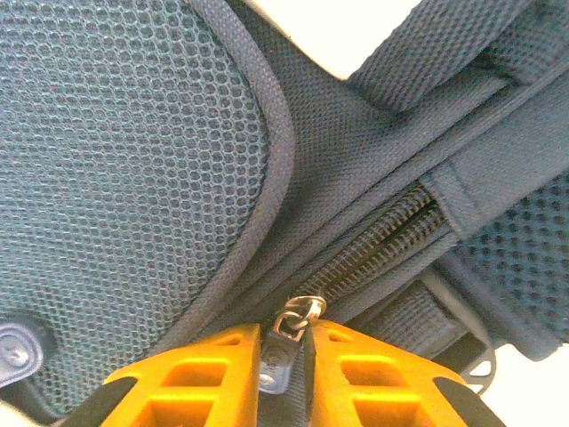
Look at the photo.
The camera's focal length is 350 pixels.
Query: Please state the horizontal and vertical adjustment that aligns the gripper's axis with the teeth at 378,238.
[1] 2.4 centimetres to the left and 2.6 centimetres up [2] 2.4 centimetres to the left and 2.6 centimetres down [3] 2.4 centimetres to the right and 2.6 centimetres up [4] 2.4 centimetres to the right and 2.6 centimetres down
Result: 3
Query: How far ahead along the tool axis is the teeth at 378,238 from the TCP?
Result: 0.8 centimetres.
